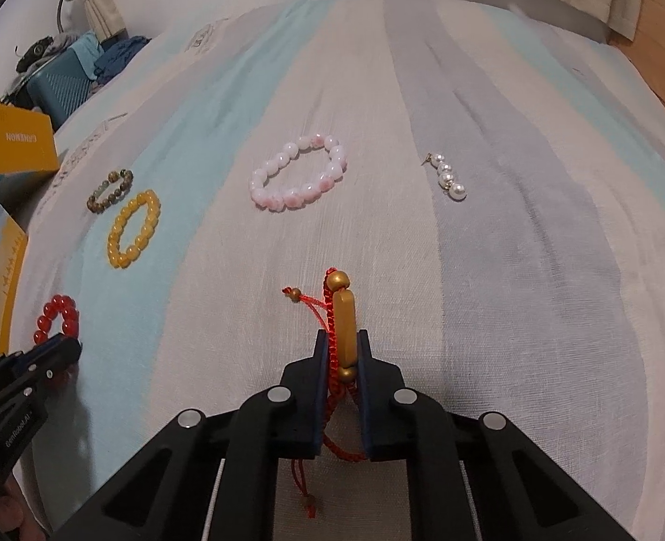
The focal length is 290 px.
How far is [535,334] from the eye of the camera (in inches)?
4.71

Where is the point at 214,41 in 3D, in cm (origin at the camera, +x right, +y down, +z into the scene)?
(-33.3, -62.3, 55.5)

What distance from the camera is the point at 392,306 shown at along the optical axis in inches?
5.35

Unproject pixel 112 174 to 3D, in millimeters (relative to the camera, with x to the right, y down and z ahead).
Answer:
(-234, -100, 226)

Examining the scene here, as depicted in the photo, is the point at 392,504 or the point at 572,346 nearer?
the point at 392,504

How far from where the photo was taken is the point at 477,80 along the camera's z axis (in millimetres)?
287

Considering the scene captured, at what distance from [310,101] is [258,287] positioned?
219 mm

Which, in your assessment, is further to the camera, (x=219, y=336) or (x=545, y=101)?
(x=545, y=101)

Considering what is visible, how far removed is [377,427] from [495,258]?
0.12m

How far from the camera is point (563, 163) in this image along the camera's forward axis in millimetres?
187

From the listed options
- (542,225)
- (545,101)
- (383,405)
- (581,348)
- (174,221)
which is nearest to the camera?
(383,405)

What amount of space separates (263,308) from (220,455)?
0.09 meters

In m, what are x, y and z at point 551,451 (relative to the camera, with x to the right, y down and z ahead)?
(0.104, 0.088, 0.088)

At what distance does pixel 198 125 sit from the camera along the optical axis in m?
0.27

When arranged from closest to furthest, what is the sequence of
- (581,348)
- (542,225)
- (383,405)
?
(383,405), (581,348), (542,225)

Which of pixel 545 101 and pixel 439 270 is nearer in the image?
pixel 439 270

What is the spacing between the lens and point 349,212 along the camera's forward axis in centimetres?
17.0

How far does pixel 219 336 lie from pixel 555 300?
0.601 feet

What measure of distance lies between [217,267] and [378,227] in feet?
0.31

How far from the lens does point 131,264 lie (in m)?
0.17

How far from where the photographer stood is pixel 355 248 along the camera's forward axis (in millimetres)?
156

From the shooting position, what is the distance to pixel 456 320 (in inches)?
5.07

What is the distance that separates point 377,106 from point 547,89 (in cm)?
32.2
